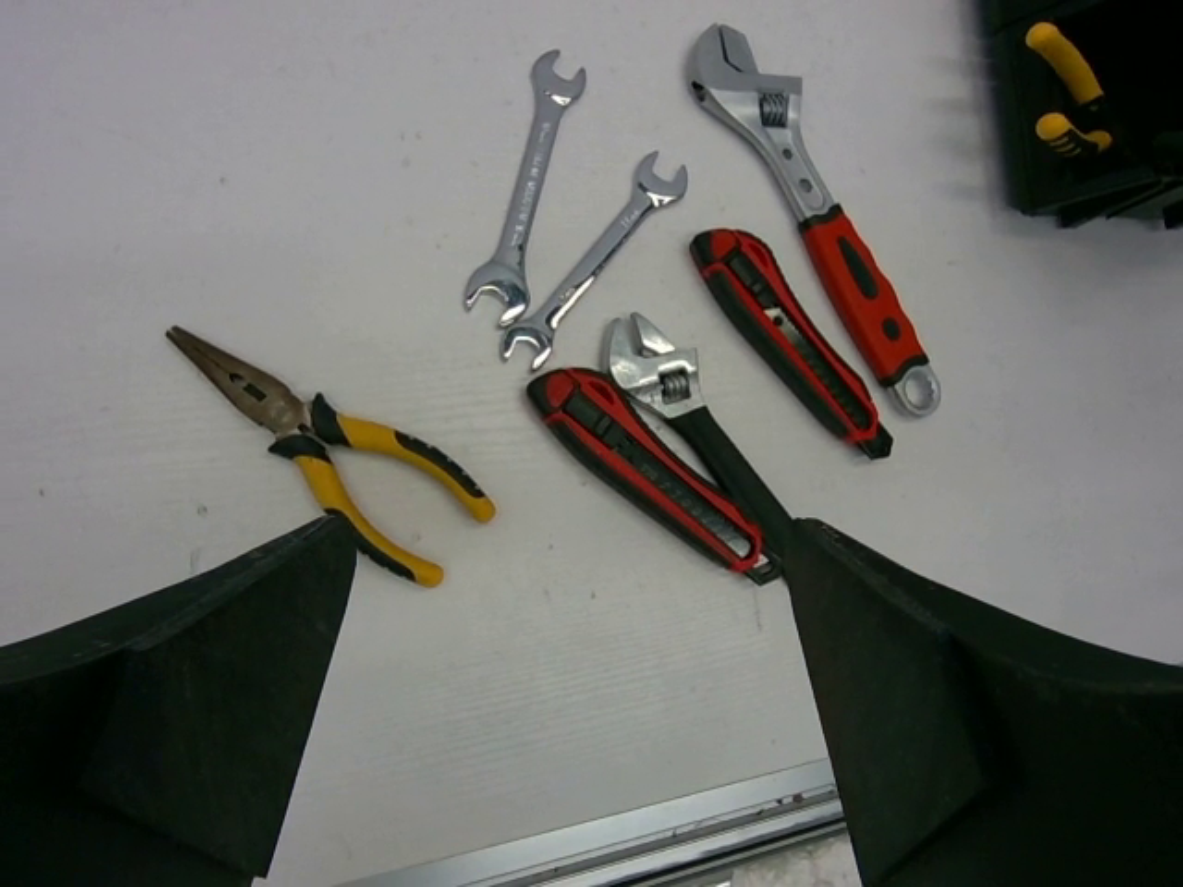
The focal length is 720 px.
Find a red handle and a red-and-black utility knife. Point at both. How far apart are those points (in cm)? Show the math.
Red handle: at (864, 296), depth ≈ 40.8 cm
Red-and-black utility knife: at (736, 267), depth ≈ 38.3 cm
Offset in the image plane ≈ 7.8 cm
Depth offset = 40.8 − 38.3 = 2.5 cm
Total distance = √(offset in the image plane² + depth offset²) = √(7.8² + 2.5²) = 8.2 cm
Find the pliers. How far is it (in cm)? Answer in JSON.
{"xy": [305, 425], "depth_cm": 31.9}
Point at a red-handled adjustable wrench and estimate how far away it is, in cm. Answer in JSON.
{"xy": [758, 102], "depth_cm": 40.7}
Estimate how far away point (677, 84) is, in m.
0.407
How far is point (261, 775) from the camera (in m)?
0.109
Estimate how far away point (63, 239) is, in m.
0.310
